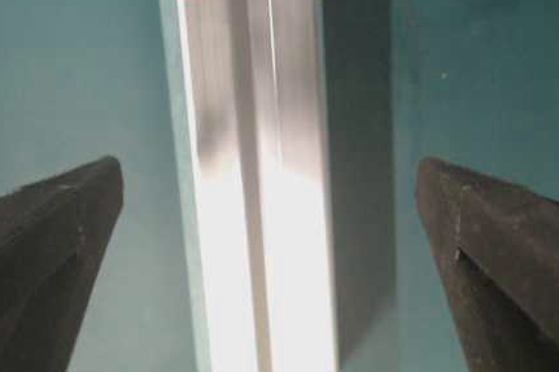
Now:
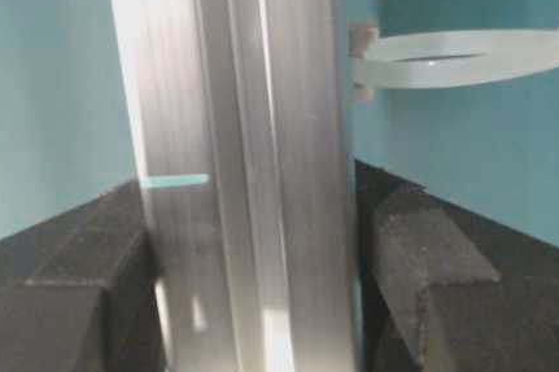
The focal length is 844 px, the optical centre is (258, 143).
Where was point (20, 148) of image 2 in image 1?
out of view
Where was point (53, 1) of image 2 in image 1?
out of view
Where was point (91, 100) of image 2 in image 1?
[7, 123]
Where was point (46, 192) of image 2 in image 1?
out of view
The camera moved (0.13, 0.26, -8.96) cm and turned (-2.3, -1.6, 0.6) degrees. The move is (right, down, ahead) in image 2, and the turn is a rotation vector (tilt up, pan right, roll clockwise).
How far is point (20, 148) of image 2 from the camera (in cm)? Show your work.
Same point in image 1: out of view, so can't triangulate
Depth by eye ≈ 33.1 cm
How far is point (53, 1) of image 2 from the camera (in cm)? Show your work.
Same point in image 1: out of view, so can't triangulate
Depth by eye ≈ 31.1 cm
